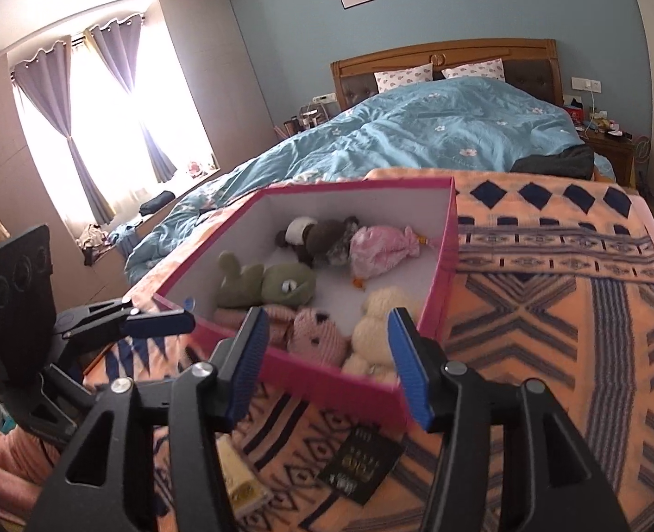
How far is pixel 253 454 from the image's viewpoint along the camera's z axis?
0.226m

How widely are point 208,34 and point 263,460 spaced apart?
9.889 feet

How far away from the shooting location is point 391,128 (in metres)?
1.149

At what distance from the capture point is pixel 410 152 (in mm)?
878

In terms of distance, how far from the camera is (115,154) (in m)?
1.764

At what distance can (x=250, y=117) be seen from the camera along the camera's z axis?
247.7 centimetres

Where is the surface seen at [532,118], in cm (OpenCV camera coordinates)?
(95.3, -65.0, 92.2)

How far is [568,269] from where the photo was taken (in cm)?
25.1

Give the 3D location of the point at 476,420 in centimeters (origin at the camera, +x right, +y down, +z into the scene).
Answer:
(3.6, 3.9, 5.6)

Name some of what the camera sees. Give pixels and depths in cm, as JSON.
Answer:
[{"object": "black packet", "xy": [362, 464], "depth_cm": 18.2}]

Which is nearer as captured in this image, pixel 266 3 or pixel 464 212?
pixel 464 212

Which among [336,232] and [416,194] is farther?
[336,232]

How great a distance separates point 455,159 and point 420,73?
1.186m

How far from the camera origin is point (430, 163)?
786mm

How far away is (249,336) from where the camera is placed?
0.312ft

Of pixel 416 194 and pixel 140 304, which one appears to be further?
pixel 140 304

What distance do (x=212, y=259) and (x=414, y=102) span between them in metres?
1.404

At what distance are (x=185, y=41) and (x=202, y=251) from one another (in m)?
2.593
